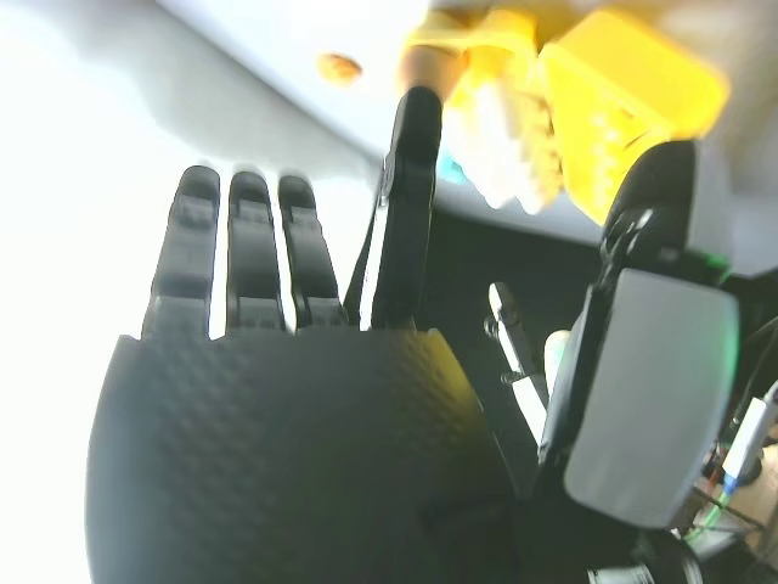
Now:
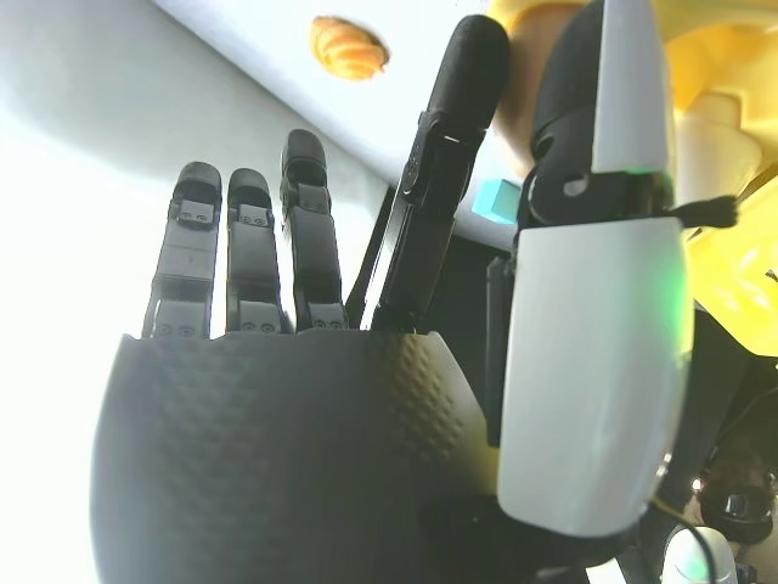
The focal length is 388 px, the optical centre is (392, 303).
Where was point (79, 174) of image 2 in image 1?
[179, 147]
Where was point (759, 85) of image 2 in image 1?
[529, 61]
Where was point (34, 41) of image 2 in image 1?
[162, 64]
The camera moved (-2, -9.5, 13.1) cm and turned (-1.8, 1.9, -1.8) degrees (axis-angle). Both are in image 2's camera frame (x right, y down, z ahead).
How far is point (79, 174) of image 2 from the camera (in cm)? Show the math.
Same point in image 1: (179, 147)
Lens distortion: too large to triangulate
Depth by eye ≈ 24.8 cm
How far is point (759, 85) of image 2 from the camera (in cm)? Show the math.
Same point in image 1: (529, 61)
Lens distortion: too large to triangulate
Depth by eye ≈ 10.2 cm
